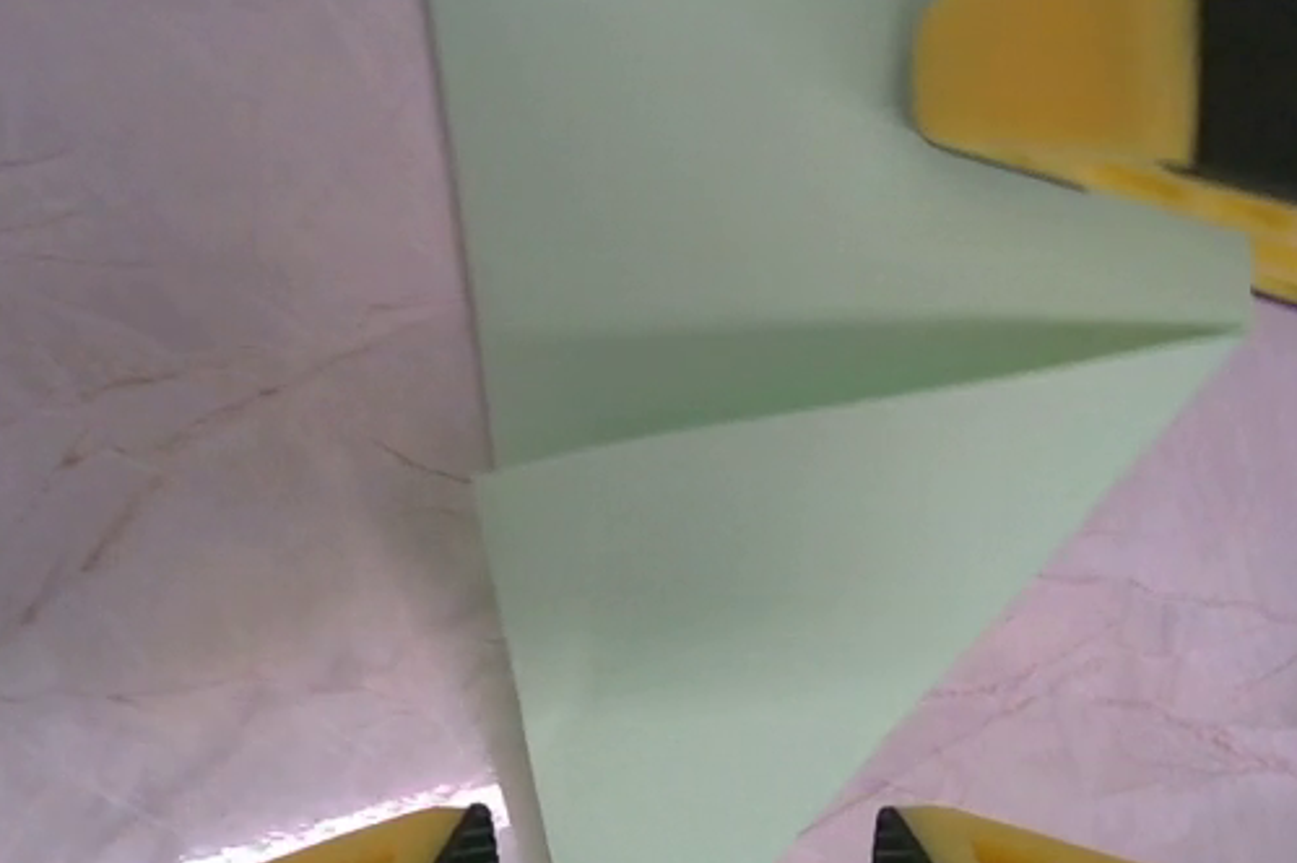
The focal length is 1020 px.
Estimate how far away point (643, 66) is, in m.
0.140
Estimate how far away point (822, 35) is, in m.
0.150
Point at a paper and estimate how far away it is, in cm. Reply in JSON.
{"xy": [825, 367], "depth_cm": 15.6}
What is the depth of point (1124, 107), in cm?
9.5
